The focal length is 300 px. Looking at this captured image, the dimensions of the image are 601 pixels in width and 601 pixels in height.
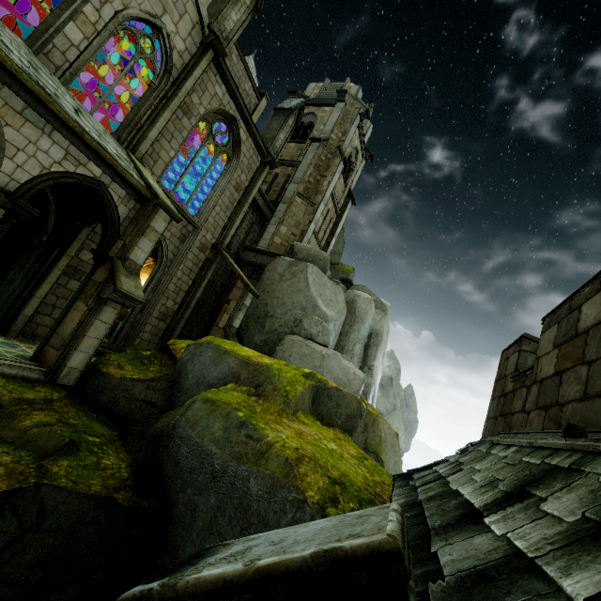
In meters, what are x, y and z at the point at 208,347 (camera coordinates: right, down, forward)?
(-2.62, 1.34, 8.51)

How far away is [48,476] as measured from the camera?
15.7 feet

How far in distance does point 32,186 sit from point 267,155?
42.2 ft

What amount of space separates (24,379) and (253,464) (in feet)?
20.1

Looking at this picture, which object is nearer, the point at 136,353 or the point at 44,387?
the point at 44,387

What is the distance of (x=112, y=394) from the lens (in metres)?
8.00

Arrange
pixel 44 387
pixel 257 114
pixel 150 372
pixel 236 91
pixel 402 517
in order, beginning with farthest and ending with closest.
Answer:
1. pixel 257 114
2. pixel 236 91
3. pixel 150 372
4. pixel 44 387
5. pixel 402 517

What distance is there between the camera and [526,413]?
4.23 m

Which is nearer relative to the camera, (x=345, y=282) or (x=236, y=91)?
(x=236, y=91)

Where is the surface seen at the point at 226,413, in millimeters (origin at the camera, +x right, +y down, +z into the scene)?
(-1409, 2162, 5742)

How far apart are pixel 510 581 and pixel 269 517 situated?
11.5 feet

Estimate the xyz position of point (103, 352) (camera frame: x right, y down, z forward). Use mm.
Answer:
(-7969, 2111, 12172)

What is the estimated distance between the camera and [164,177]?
61.6 feet

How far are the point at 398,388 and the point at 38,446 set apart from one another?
237 ft

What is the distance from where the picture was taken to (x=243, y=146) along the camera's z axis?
15.9m

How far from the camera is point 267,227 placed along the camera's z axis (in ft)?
62.6

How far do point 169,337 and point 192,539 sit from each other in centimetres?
1093

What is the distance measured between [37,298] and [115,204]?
405cm

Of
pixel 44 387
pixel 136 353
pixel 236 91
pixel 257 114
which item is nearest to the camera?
pixel 44 387

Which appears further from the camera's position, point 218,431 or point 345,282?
point 345,282

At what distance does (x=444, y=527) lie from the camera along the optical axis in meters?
2.30

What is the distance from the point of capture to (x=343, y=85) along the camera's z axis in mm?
24359

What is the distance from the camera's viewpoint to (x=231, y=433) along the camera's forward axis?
5.34 m
